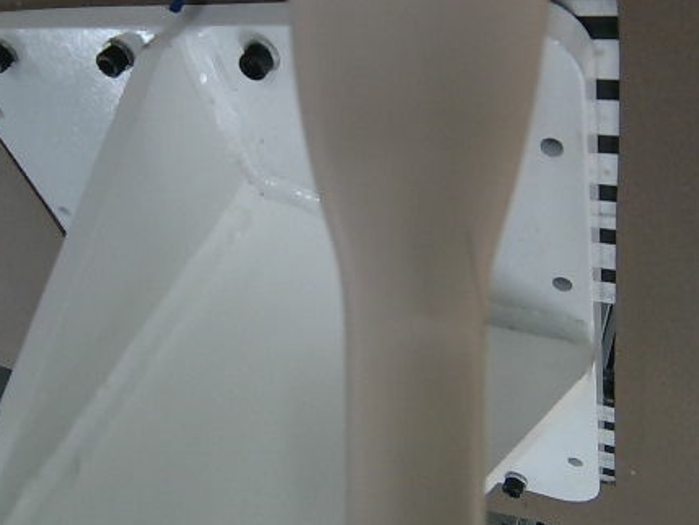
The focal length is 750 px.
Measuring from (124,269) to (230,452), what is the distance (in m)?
0.07

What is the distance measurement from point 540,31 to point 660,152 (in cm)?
8.7

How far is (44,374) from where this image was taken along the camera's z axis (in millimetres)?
210

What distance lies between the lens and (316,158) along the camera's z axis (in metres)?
0.14

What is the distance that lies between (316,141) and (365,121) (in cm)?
1.3

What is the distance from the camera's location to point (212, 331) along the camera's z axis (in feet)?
0.84

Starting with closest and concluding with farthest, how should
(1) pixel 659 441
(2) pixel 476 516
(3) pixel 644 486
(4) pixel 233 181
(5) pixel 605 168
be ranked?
(2) pixel 476 516 → (5) pixel 605 168 → (4) pixel 233 181 → (1) pixel 659 441 → (3) pixel 644 486

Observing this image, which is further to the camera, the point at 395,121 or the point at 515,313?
the point at 515,313

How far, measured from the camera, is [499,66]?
13.6 cm

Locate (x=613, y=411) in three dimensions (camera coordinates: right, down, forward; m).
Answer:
(0.114, 0.064, 0.327)

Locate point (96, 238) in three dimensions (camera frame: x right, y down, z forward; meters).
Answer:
(-0.074, -0.007, 0.221)

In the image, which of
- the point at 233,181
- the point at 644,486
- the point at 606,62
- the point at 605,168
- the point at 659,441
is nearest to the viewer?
the point at 606,62

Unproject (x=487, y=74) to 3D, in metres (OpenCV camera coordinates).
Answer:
(0.025, -0.034, 0.134)

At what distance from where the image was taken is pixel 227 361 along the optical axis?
0.25 meters

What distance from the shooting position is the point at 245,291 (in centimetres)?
26.7

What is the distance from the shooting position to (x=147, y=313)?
0.24 meters

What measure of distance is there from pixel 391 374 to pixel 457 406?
0.01m

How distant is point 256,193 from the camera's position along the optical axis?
285mm

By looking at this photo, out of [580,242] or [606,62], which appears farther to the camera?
[580,242]

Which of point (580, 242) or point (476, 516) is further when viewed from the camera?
point (580, 242)

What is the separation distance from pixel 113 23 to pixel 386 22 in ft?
0.53

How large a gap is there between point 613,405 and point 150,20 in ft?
0.79

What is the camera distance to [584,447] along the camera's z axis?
0.33m
